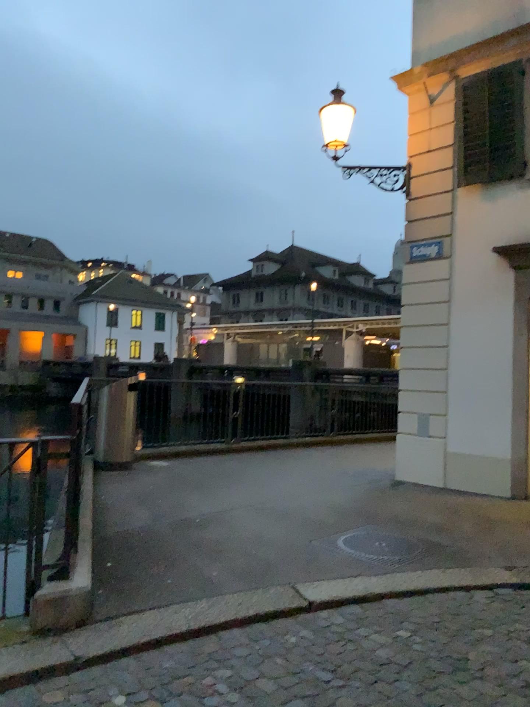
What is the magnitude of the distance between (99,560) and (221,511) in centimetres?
116

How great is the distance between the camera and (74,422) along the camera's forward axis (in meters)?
3.37

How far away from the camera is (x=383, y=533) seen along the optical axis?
4668mm

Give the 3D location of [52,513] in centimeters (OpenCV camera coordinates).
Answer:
(-120, 95, 332)

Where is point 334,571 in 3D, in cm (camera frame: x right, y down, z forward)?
(50, 160, 416)

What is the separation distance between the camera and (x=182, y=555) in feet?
13.8

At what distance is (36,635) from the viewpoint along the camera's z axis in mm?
3090

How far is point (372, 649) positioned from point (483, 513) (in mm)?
2387

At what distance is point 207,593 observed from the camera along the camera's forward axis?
11.6 ft

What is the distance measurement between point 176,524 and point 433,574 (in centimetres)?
195

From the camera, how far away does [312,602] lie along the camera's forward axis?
3480mm

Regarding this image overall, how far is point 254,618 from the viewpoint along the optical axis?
3.40 m

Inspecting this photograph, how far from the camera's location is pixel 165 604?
3324 millimetres

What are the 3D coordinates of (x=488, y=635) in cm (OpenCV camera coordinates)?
(120, 154, 313)

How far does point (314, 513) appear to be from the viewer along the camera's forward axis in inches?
195
